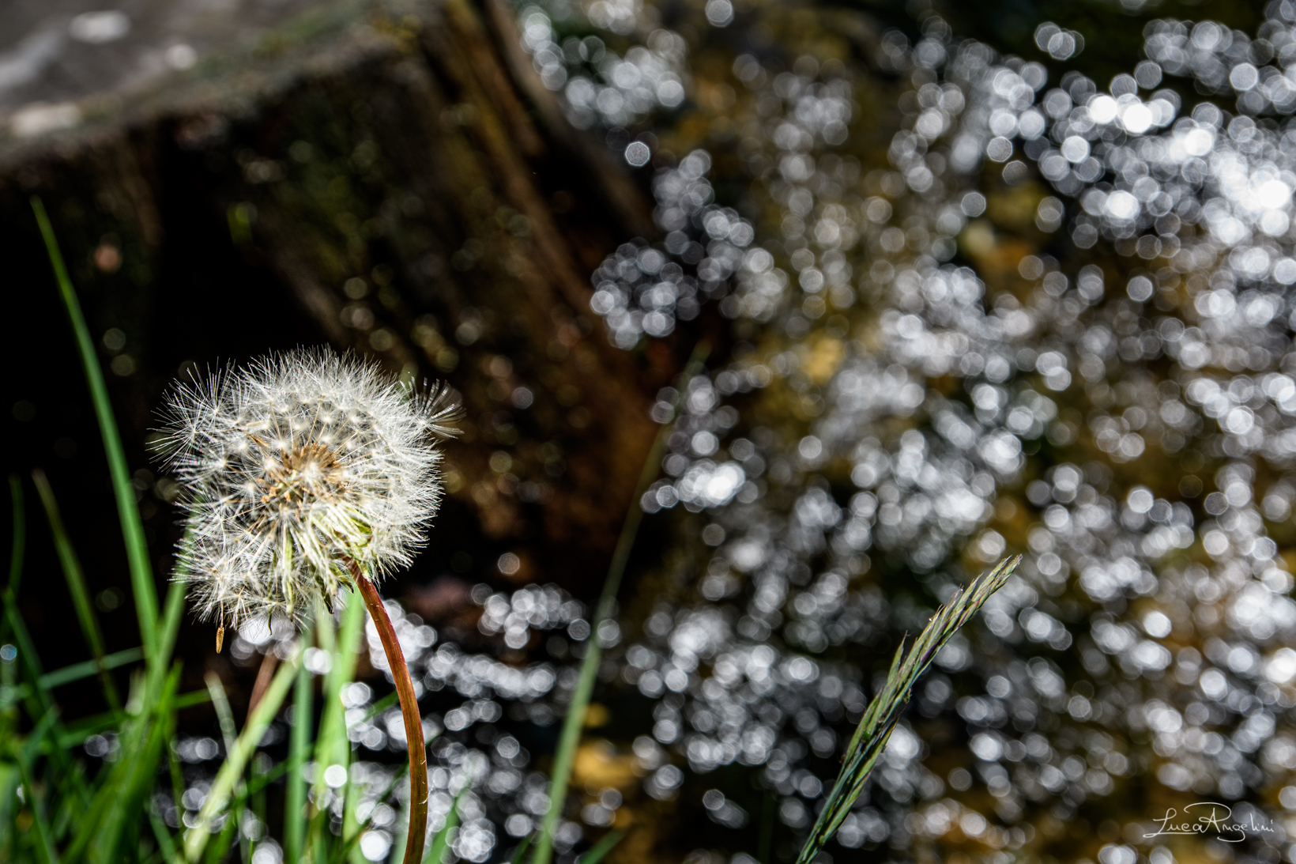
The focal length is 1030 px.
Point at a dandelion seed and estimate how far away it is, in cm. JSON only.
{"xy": [299, 479], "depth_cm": 14.6}
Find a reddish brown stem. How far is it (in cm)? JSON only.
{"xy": [406, 714], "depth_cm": 13.2}
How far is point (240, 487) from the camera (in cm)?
15.0
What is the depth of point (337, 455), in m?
0.15
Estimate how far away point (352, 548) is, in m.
0.14
